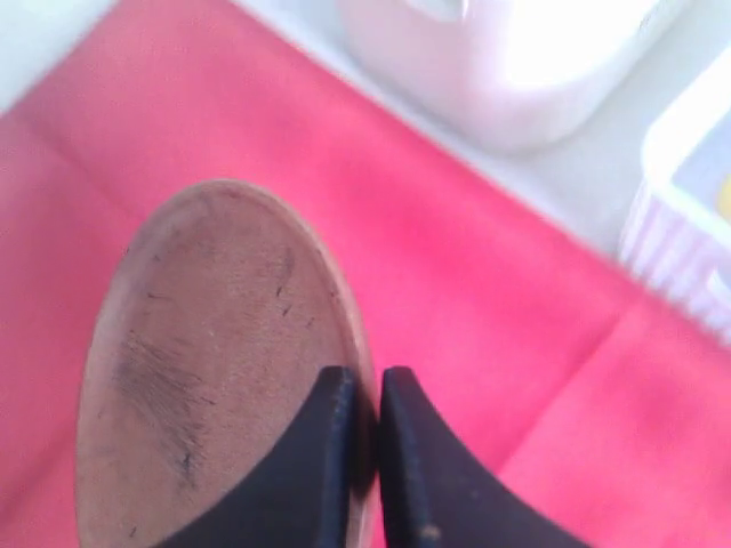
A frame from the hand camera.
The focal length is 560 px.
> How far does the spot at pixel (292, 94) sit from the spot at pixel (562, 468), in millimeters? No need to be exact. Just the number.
248
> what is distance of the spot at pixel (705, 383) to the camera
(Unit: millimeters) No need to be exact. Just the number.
245
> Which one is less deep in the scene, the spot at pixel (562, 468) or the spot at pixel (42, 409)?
spot at pixel (562, 468)
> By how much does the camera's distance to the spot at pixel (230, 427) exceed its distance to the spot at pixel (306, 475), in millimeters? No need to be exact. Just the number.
75
